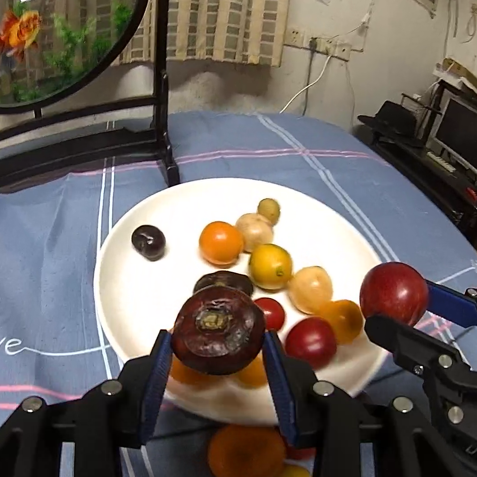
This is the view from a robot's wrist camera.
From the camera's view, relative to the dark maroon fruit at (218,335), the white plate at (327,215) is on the right.
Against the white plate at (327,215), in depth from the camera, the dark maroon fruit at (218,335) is closer.
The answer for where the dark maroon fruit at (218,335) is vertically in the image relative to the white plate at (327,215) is down.
